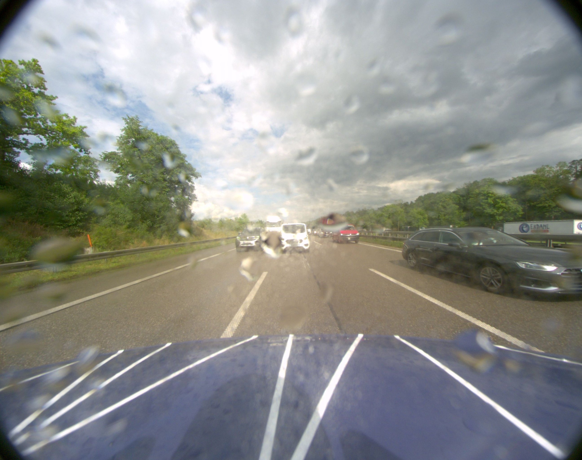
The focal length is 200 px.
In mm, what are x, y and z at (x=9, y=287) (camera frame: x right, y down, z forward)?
(-8669, 1697, 6268)

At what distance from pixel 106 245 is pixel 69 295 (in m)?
8.87

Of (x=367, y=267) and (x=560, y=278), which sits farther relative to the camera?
(x=367, y=267)

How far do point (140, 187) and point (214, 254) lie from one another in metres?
9.93

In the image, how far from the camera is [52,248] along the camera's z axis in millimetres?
10284

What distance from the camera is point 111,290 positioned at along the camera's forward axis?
6117 mm

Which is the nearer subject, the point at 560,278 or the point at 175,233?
the point at 560,278

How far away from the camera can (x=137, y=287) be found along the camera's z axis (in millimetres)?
6334

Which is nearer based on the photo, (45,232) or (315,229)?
(45,232)

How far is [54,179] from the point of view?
14.4 metres

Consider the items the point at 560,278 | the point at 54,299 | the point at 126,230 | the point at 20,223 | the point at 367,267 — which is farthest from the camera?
the point at 126,230

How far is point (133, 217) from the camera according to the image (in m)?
17.0

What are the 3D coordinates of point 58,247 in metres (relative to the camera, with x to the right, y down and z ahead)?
(-11.99, 0.78, 10.49)

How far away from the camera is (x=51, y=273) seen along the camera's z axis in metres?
7.43

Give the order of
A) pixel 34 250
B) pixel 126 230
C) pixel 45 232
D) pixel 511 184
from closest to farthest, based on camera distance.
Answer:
pixel 34 250
pixel 45 232
pixel 126 230
pixel 511 184

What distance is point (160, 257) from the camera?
12.6 meters

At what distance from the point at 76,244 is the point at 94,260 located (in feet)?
16.5

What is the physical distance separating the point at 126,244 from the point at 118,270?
671 centimetres

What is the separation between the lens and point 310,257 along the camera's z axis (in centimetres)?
1198

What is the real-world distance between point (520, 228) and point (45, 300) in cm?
7123

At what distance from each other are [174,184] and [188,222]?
696 cm

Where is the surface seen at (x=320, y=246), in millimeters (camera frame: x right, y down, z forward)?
(2621, 1298, 18661)

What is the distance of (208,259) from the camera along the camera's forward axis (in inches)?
470
